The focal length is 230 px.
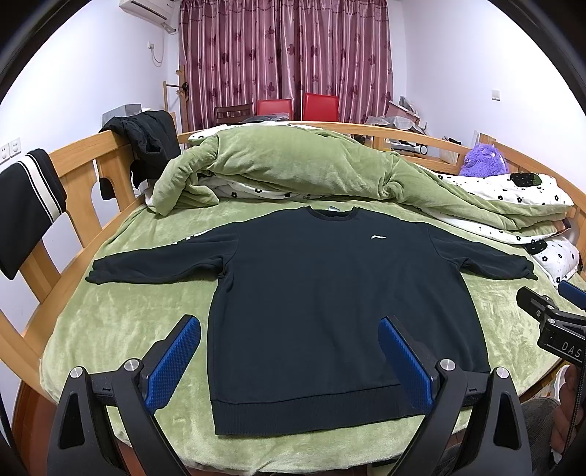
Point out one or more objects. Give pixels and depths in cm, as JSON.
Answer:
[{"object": "green bed cover", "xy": [121, 329], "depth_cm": 35.3}, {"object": "heaped green quilt", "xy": [300, 161], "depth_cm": 71.3}, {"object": "black sweatshirt", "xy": [329, 293], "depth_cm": 44.1}]

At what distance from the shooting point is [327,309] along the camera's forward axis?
40.9 cm

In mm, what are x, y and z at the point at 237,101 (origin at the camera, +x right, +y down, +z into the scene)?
(-544, -1629, 1938)

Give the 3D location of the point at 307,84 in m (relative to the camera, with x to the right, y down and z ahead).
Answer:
(0.189, -1.788, 1.860)

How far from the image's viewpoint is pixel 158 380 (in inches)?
2.63

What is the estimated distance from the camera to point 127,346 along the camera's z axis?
0.324 metres

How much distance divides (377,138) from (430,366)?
1.263 metres

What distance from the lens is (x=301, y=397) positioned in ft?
0.896

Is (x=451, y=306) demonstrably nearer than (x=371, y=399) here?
No

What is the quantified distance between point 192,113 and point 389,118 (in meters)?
2.086

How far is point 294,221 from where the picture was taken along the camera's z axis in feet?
2.185

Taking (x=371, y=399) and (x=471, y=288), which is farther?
(x=471, y=288)

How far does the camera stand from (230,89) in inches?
73.19

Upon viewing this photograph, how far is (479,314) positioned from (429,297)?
144 millimetres

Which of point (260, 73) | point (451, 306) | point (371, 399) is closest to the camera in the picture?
point (371, 399)

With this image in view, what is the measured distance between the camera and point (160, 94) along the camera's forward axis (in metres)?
1.450

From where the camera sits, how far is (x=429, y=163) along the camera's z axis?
1134 mm

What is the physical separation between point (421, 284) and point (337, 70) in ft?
8.002
